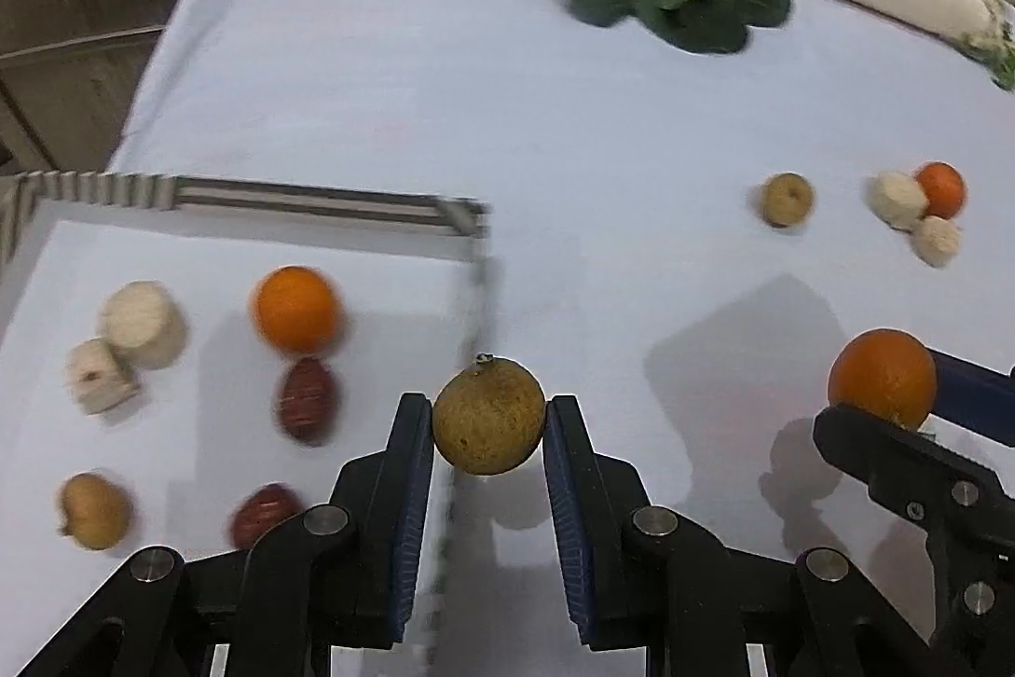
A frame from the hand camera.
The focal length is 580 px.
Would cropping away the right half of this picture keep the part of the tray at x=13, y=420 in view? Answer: yes
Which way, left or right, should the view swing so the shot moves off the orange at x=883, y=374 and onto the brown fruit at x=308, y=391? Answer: left
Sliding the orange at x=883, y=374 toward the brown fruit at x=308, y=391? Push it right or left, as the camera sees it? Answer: left
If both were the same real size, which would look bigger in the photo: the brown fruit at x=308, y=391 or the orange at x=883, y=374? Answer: the orange
